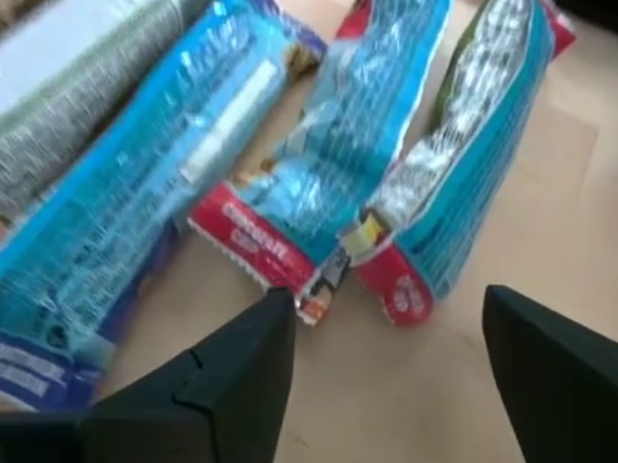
which farther the surface at x=612, y=353 or the surface at x=483, y=186: The surface at x=483, y=186.
Distance (the blue-wrapped bar at pixel x=462, y=143, the surface at x=612, y=353): 7 centimetres.
closer to camera (the surface at x=587, y=392 vs the blue-wrapped bar at pixel x=462, y=143): The surface at x=587, y=392.
the surface at x=127, y=215 depth: 11 centimetres.
the surface at x=588, y=366 depth value: 7 centimetres.
